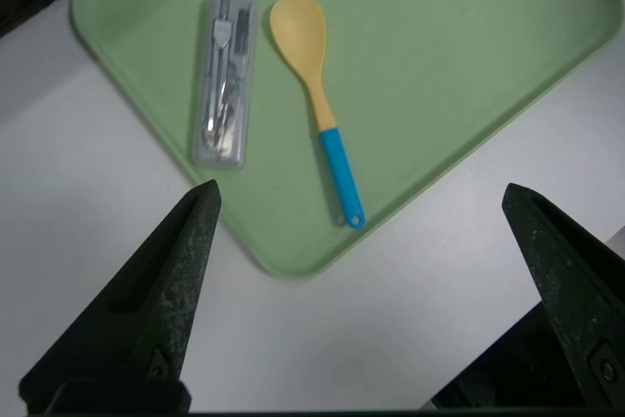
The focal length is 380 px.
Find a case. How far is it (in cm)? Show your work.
Location: (224, 87)
Endpoints: (199, 78), (250, 83)
Apparent size = √((250 - 199)² + (83 - 78)²) = 51 px
Real size ≈ 3.6 cm
Depth = focal length × real size / apparent size = 380 × 3.6 / 51 = 26.8 cm
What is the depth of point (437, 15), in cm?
31.1
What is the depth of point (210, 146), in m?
0.272
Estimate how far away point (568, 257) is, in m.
0.088
